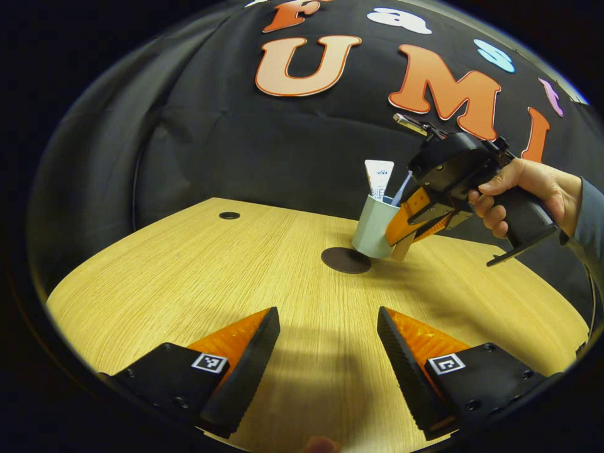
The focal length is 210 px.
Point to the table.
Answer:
(191, 277)

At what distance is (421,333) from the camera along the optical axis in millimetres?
88

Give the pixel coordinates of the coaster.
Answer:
[346,260]

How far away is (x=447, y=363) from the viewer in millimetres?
49

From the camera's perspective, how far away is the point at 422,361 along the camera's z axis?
64 millimetres

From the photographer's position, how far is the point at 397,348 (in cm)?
8.7

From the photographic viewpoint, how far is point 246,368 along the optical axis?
72mm

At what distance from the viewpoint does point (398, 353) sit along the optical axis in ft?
0.271

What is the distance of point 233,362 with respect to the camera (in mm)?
72
